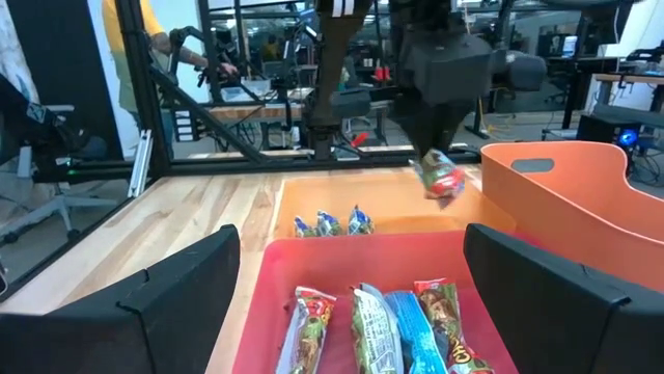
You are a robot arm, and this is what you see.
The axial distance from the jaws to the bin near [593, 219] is 5 in.
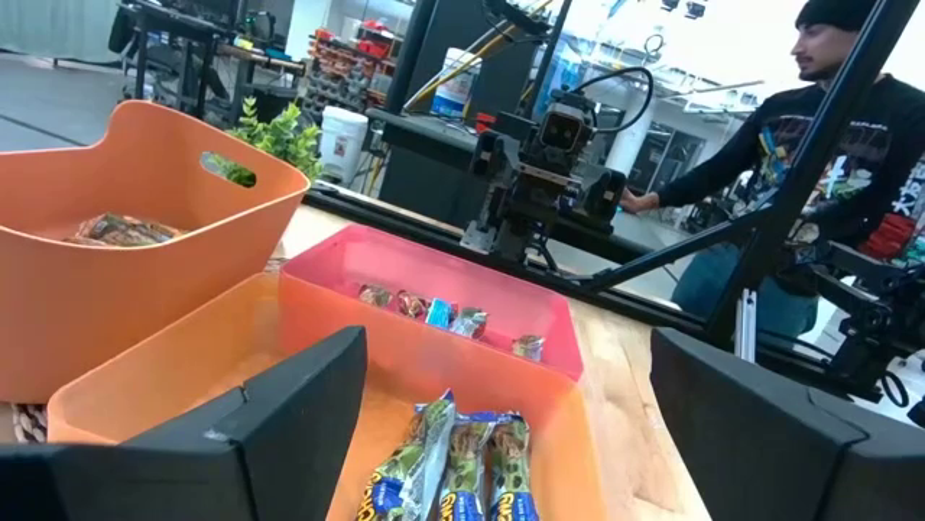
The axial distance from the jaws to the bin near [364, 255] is 16 in.
